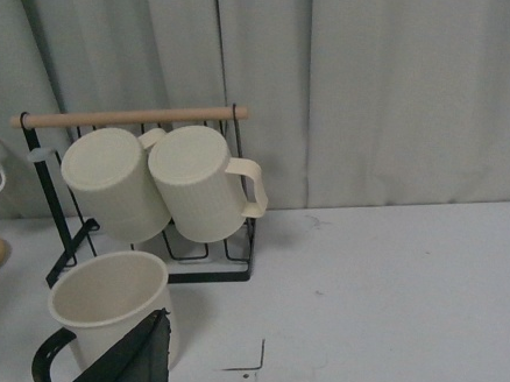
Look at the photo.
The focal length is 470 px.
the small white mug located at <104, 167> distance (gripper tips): 374 mm.
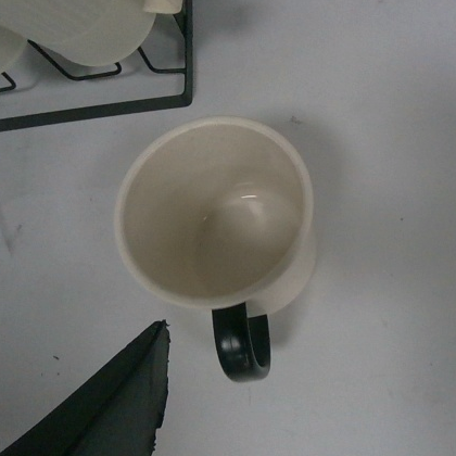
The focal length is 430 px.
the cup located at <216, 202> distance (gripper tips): 204 mm.
